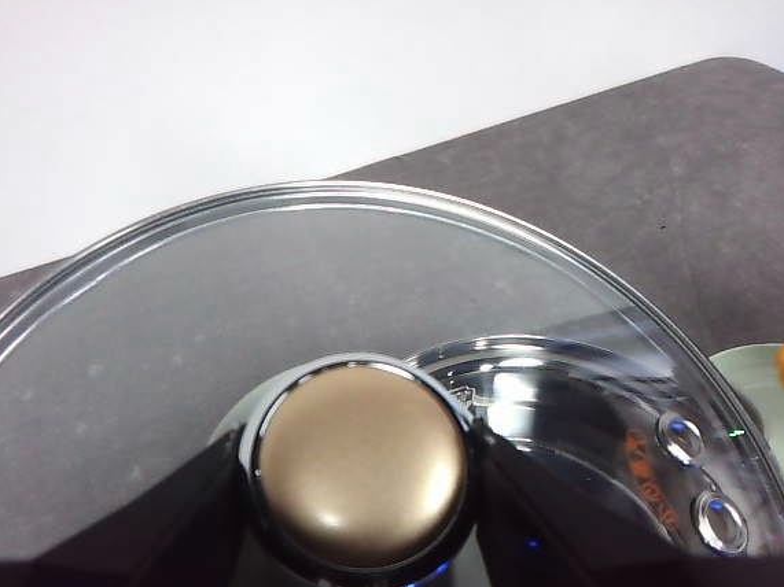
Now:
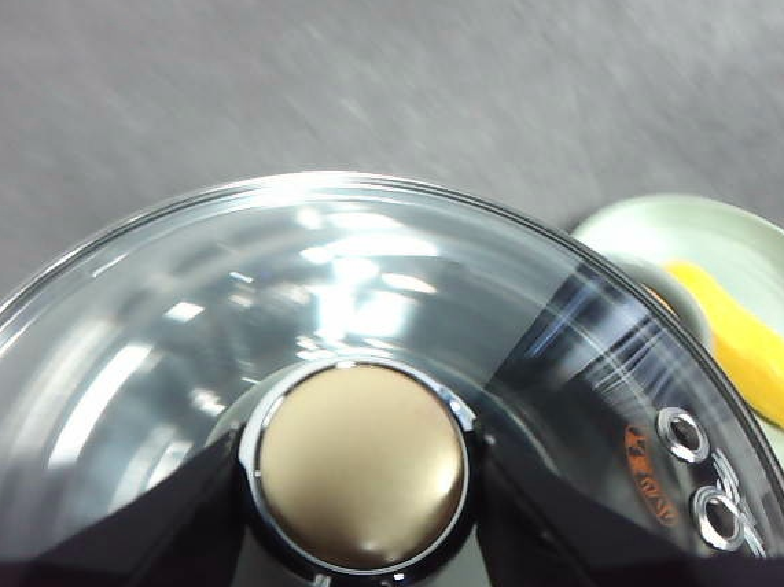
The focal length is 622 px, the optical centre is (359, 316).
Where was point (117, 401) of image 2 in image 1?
hidden
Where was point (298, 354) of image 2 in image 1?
hidden
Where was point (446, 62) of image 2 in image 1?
[579, 248]
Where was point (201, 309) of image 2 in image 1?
hidden
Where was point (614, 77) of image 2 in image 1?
[724, 254]
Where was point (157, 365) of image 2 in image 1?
hidden
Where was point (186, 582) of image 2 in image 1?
on the gripper
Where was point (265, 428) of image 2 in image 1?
moved
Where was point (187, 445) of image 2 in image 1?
hidden
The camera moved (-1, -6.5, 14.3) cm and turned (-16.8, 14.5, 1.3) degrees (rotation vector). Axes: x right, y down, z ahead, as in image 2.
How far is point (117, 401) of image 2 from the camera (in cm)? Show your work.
In image 1: hidden, so can't triangulate
Estimated depth ≈ 20.0 cm
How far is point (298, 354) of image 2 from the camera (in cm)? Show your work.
In image 1: hidden, so can't triangulate
Estimated depth ≈ 21.8 cm
